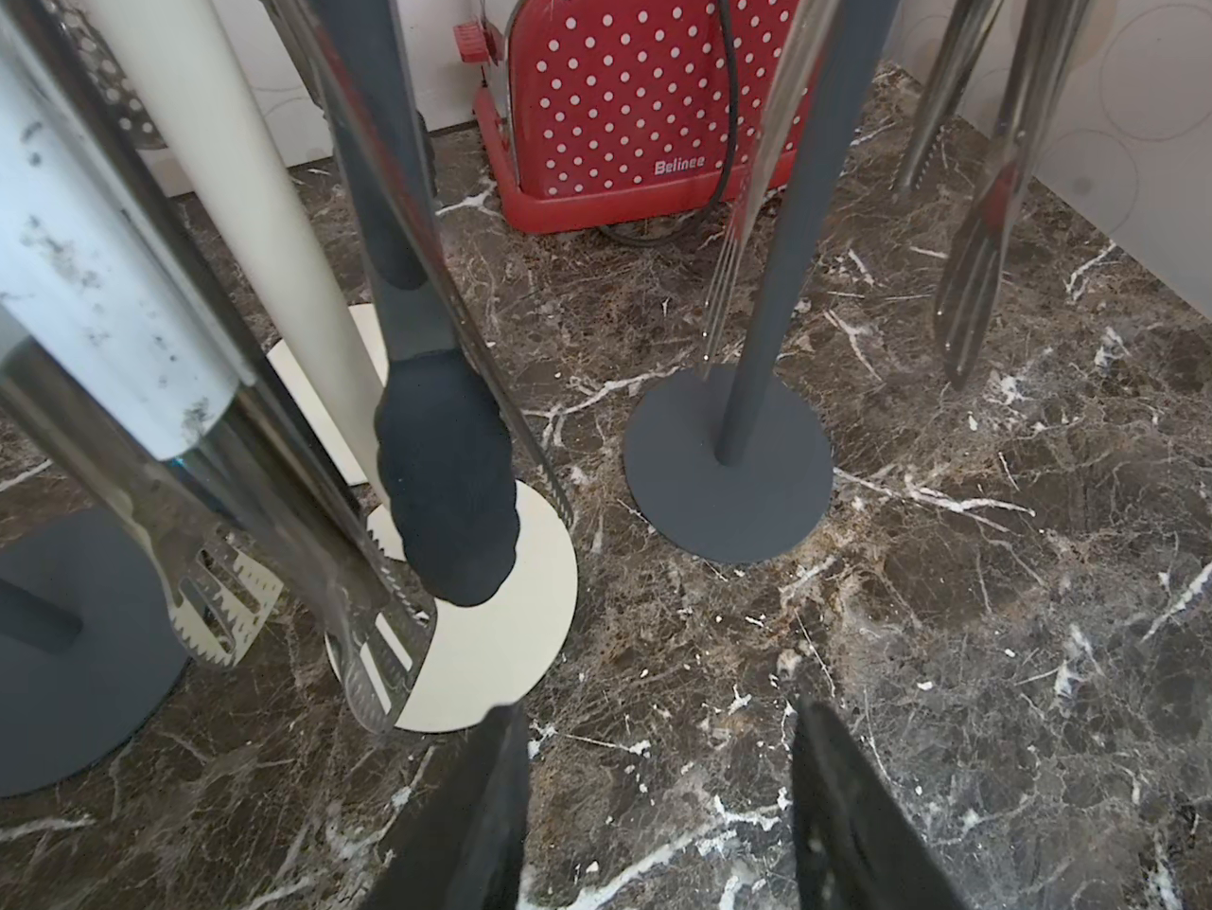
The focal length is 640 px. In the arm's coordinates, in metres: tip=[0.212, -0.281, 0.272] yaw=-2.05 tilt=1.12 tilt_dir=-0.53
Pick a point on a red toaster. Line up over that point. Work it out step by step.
Red toaster: at (591, 38)
Going straight down, the gripper lands at: (607, 851)
Error right in the picture ≈ -0.031 m
Error up in the picture ≈ 0.398 m
Picture right, in the arm's axes = (cos(yaw), sin(yaw)) = (cos(-2.05), sin(-2.05)) = (-0.461, -0.887)
Picture up, in the arm's axes = (-sin(yaw), cos(yaw)) = (0.887, -0.461)
Move = error right · picture right + error up · picture up = -0.031 · (-0.461, -0.887) + 0.398 · (0.887, -0.461) = (0.367, -0.156) m
New position = tip + move = (0.212, -0.281) + (0.367, -0.156) = (0.579, -0.437) m
Length of the move = √(0.367² + (-0.156)²) = 0.399 m
Lined up to begin with (within 0.02 m)? 0.399 ≥ 0.02, so no
